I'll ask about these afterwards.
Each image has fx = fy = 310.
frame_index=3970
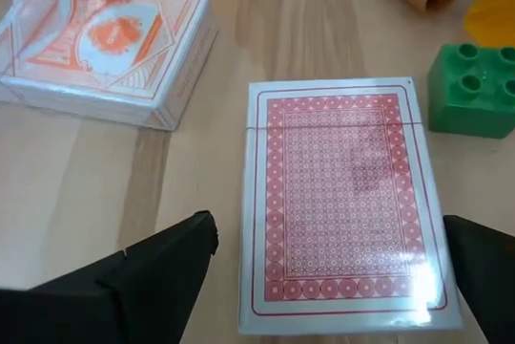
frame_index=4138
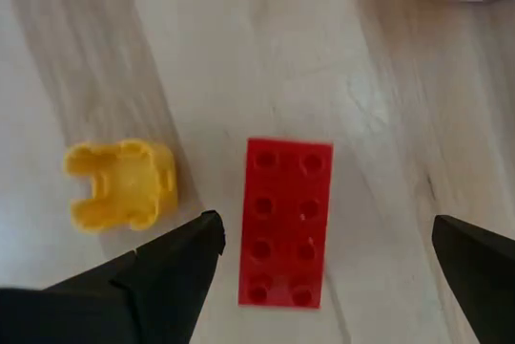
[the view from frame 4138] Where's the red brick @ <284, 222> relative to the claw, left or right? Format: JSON {"value": "left"}
